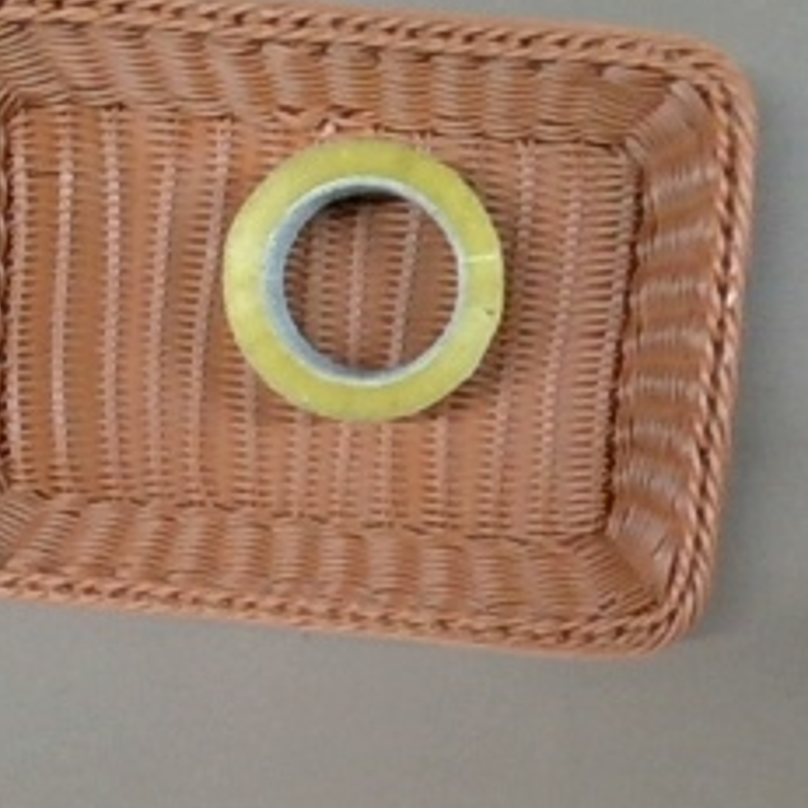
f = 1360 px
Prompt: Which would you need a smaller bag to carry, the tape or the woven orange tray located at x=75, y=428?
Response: The tape

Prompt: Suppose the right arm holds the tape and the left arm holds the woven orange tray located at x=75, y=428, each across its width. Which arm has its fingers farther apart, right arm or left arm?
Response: Left arm

